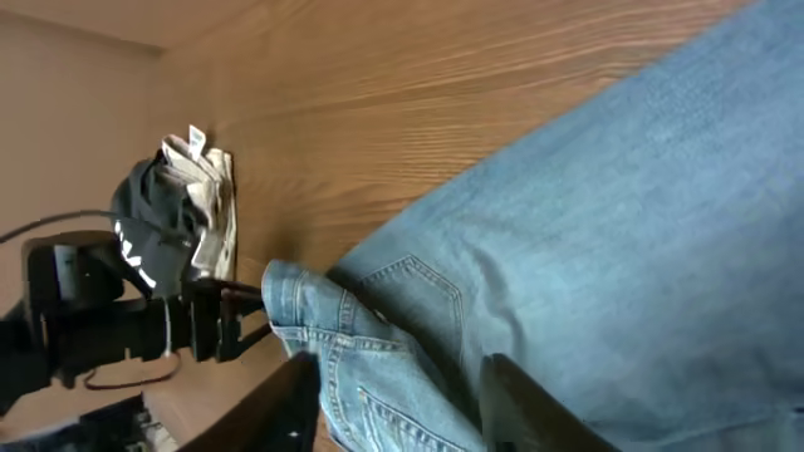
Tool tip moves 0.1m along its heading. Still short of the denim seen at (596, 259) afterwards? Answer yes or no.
yes
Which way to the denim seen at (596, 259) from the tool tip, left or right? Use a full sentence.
To reach the denim seen at (596, 259), the hand has to go right.
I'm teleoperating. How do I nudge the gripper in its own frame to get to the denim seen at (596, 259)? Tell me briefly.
Move the gripper 0.139m to the right, 0.071m down and 0.181m forward.
